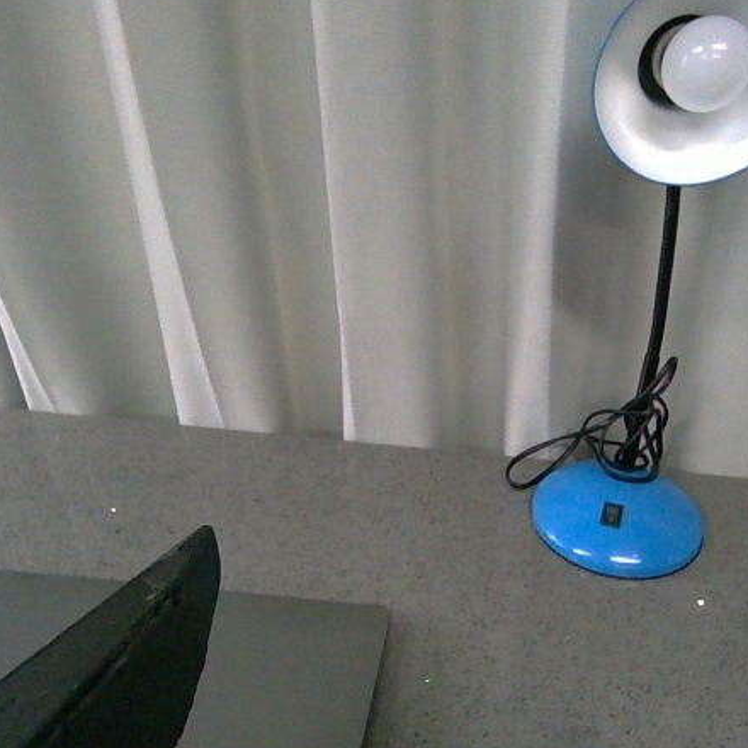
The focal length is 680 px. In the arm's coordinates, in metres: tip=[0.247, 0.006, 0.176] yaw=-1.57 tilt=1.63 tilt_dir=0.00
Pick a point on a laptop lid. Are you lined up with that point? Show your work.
Laptop lid: pixel (284, 694)
Where the gripper would land if lowered vertically: below the picture
Gap right in the picture ≈ -0.104 m
Gap up in the picture ≈ 0.208 m
Picture right, in the arm's axes = (cos(yaw), sin(yaw)) = (cos(-1.57), sin(-1.57)) = (0.001, -1.000)
Picture up, in the arm's axes = (-sin(yaw), cos(yaw)) = (1.000, 0.001)
Move = gap right · picture right + gap up · picture up = -0.104 · (0.001, -1.000) + 0.208 · (1.000, 0.001) = (0.208, 0.104) m
Goal = tip + move = (0.247, 0.006) + (0.208, 0.104) = (0.455, 0.110) m
Length of the move = √(0.208² + 0.104²) = 0.233 m
Lined up (within 0.02 m)? 0.233 ≥ 0.02, so no
